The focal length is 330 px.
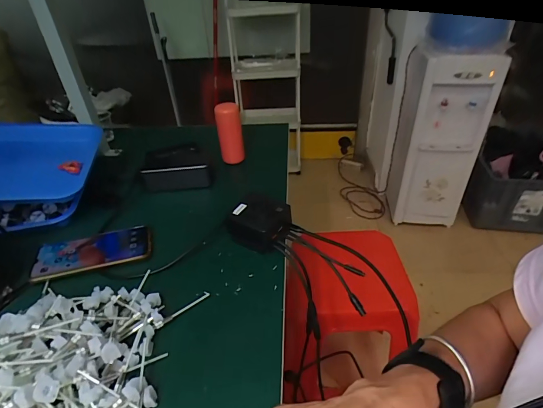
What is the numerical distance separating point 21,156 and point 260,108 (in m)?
1.82

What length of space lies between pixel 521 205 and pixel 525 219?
0.09 meters

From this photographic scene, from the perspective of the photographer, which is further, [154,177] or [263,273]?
[154,177]

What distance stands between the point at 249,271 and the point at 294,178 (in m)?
1.91

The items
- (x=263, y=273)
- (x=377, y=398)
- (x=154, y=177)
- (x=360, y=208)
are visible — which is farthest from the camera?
(x=360, y=208)

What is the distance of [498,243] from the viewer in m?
1.73

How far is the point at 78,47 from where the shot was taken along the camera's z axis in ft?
5.84

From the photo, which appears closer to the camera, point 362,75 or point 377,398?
point 377,398

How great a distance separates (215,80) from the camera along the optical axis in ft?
6.01

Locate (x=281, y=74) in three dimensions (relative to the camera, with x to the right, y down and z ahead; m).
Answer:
(0.059, -0.750, 1.931)

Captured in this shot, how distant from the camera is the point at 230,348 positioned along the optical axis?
386 mm

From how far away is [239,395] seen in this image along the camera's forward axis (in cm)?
34.1

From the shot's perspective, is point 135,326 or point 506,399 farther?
point 135,326

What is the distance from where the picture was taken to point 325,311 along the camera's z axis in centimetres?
74.5

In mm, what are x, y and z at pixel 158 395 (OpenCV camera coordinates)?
(-116, 196, 343)

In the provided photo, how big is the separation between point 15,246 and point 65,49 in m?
0.38

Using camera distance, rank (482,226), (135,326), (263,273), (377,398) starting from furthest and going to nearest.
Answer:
(482,226) > (263,273) > (135,326) > (377,398)

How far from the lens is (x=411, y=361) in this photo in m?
0.27

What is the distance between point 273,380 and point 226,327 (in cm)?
8.9

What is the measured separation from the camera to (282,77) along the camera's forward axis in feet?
6.51

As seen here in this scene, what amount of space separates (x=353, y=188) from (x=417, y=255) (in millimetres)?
644

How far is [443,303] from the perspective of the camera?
1.41 m

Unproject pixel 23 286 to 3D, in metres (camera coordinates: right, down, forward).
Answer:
(-0.354, 0.117, 0.477)
